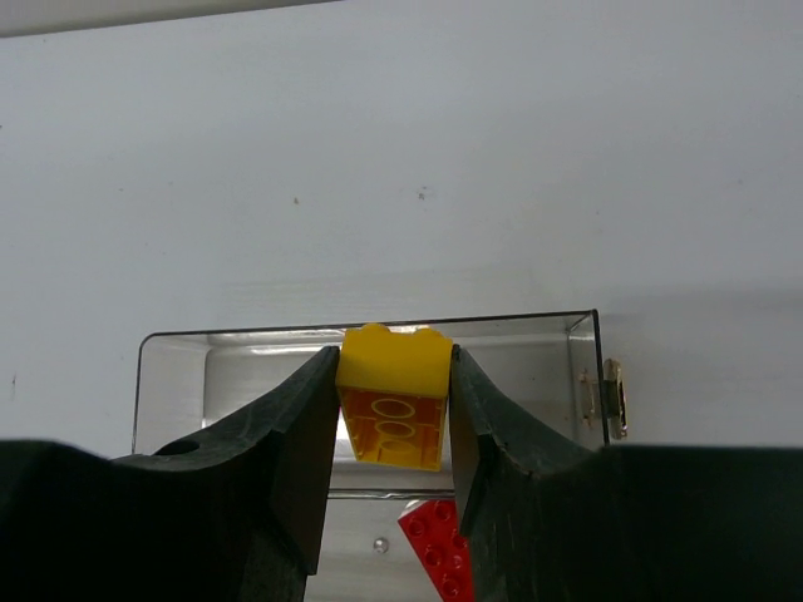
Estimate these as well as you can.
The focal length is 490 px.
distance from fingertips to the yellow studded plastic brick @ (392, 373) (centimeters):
1.5
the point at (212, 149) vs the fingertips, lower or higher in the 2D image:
higher
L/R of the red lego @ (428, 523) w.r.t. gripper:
right
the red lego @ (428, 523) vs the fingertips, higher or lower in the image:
lower
